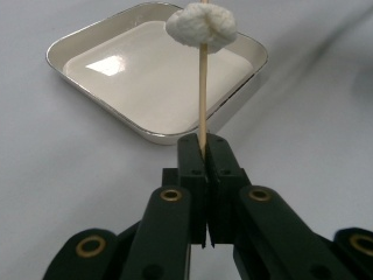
[request] What distance separates point 317,202 from the camera? (in millimetres)
[reply] Approximately 160 mm.
[request] The white tray located at 153,135 and point 319,130: which one is nearer to the camera?
[reply] The nearer one is the white tray located at 153,135.
[request] Work out how far point 98,118 is from the camera's viewpoint. (in millimetres)
[reply] Looks like 186 mm.
[request] Camera distance of point 86,71? (in millimetres)
[reply] Maybe 214 mm.
[request] How far away from the viewer does point 359,148 sit? (in millimetres)
[reply] It's 191 mm away.
[request] Is the separation between point 8,102 and the camera under 80 mm? Yes or no?
[reply] no
